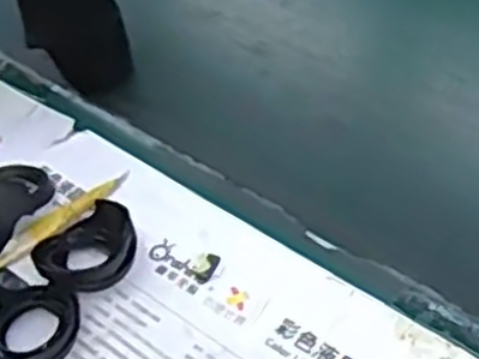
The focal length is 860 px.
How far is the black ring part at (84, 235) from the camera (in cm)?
58.8
